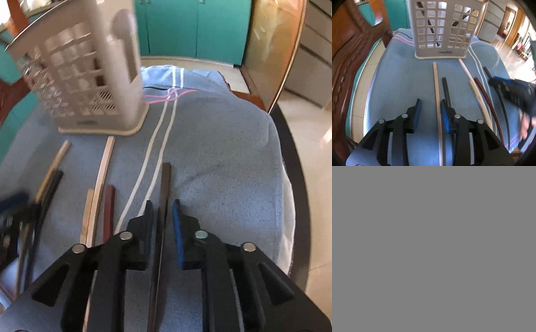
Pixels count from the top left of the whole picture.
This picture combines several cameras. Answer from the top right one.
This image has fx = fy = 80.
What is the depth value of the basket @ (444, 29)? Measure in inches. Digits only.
4.7
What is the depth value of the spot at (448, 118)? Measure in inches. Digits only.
3.1
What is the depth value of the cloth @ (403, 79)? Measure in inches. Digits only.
5.7
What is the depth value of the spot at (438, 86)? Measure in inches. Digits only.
5.5
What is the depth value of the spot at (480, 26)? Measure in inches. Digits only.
21.6
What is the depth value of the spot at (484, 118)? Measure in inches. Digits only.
4.3
